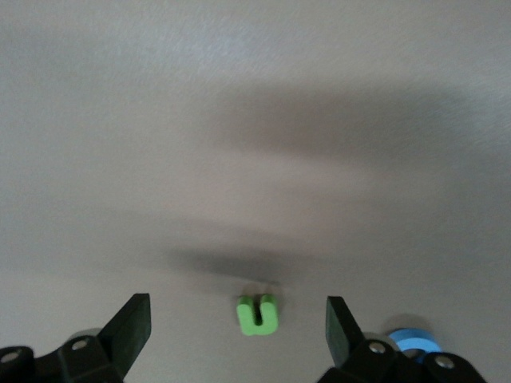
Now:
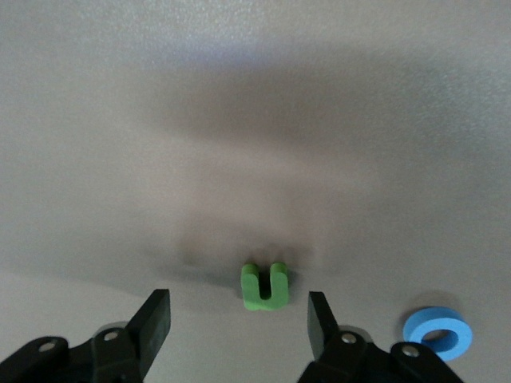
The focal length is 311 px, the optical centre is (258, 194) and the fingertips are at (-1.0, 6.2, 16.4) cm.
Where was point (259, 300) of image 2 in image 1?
[254, 326]
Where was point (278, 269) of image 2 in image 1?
[267, 299]
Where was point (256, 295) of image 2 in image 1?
[251, 322]
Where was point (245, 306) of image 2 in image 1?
[242, 331]
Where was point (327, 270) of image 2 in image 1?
[313, 288]
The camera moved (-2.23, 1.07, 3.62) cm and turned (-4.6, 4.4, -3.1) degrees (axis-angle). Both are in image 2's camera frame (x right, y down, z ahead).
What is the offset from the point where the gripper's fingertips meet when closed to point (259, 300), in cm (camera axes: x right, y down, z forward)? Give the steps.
In image 1: (254, 326)
Lens distortion: small
With the camera's turn undone = (254, 326) rotated by (4.6, -4.4, 3.1) degrees = (224, 297)
Disparity in x = 224 - 259 = -35 px
Pixels from centre = 224 - 258 = -34 px
Depth = (focal length * move right - pixels from centre * move ahead) / disparity = (311 * (-2.23) - (-34) * 3.62) / (-35) = (-693.53 - (-123.08)) / (-35) = -570.45 / (-35) = 16.3 cm
Right of the camera = (x - centre x) * depth / focal length = (259 - 258) * 16.3 / 311 = 0.1 cm
Down from the camera = (y - centre y) * depth / focal length = (300 - 194) * 16.3 / 311 = 5.6 cm
From the fingertips = (right, down, depth) - fingertips = (0.1, 5.6, 16.3) - (-1.0, 6.2, 16.4) = (1.1, -0.6, -0.1) cm
Would the fingertips close on that exact spot? yes
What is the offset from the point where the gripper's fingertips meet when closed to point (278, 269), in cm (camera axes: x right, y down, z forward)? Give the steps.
In image 1: (267, 299)
Lens distortion: small
With the camera's turn undone = (267, 299) rotated by (4.6, -4.4, 3.1) degrees = (238, 272)
Disparity in x = 238 - 278 = -40 px
Pixels from centre = 238 - 258 = -20 px
Depth = (focal length * move right - pixels from centre * move ahead) / disparity = (311 * (-2.23) - (-20) * 3.62) / (-40) = (-693.53 - (-72.4)) / (-40) = -621.13 / (-40) = 15.5 cm
Right of the camera = (x - centre x) * depth / focal length = (278 - 258) * 15.5 / 311 = 1.0 cm
Down from the camera = (y - centre y) * depth / focal length = (269 - 194) * 15.5 / 311 = 3.7 cm
From the fingertips = (right, down, depth) - fingertips = (1.0, 3.7, 15.5) - (-1.0, 6.2, 16.4) = (2.0, -2.5, -0.9) cm
Would the fingertips close on that exact spot? no
